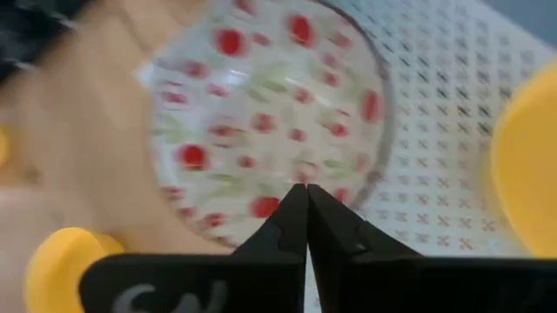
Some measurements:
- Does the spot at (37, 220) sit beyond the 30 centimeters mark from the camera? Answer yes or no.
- Yes.
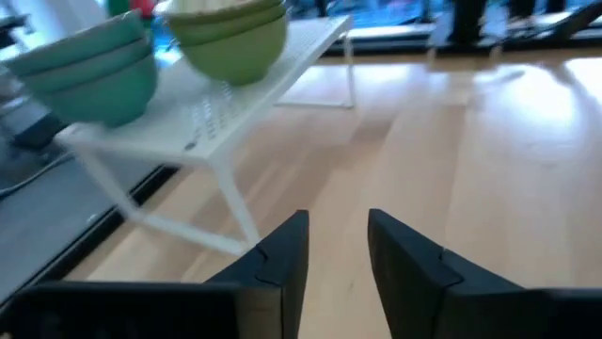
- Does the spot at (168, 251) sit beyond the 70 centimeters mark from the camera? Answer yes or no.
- No.
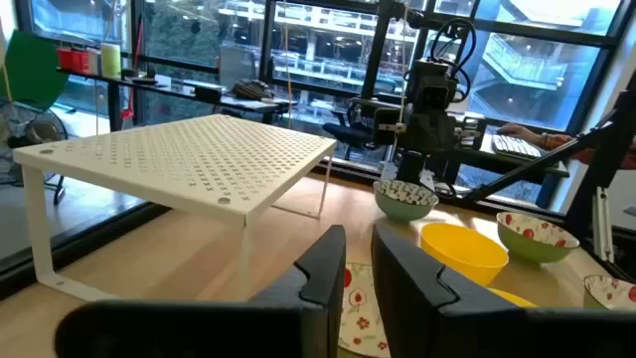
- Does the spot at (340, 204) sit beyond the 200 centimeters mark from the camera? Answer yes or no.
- No.
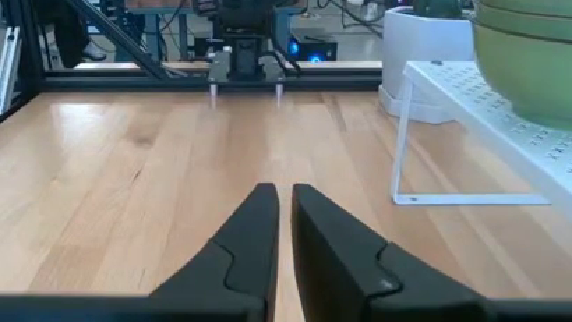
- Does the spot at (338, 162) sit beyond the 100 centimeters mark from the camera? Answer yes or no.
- No.
